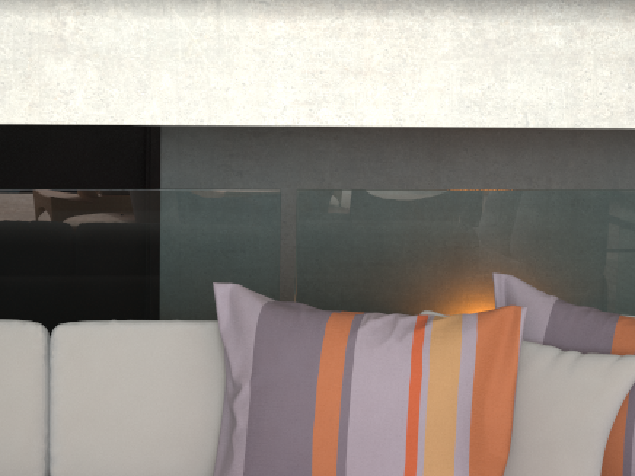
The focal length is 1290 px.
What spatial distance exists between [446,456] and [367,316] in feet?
1.15

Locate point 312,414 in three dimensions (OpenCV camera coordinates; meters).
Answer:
(-0.01, 0.37, 2.71)

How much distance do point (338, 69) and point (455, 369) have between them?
1.01 metres

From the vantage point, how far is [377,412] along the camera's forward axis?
268 cm

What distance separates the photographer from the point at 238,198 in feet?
12.8

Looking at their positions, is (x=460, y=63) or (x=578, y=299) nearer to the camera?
(x=460, y=63)

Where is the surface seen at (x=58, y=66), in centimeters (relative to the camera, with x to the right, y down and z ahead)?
(-66, -44, 326)

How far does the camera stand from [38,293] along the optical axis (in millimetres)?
3844

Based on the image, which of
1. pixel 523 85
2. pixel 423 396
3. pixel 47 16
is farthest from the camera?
pixel 523 85

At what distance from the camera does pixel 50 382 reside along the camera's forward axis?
2943 mm

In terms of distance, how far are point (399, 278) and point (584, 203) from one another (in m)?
0.63

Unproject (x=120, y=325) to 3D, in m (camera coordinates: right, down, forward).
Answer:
(-0.46, 0.20, 3.00)

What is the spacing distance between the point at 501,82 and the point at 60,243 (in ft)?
4.55

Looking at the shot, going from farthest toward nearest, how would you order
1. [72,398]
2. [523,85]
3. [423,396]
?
[523,85]
[72,398]
[423,396]

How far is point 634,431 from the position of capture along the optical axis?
2799 millimetres

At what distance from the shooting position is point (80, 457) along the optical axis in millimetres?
2910

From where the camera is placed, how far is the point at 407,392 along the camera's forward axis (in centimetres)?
269

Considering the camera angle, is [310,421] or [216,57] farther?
[216,57]

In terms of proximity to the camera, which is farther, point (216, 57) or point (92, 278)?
point (92, 278)

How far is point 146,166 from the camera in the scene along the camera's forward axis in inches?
198

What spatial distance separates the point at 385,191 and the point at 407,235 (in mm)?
154

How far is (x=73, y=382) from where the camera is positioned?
293 centimetres

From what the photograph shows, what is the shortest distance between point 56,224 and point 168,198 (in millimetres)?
345
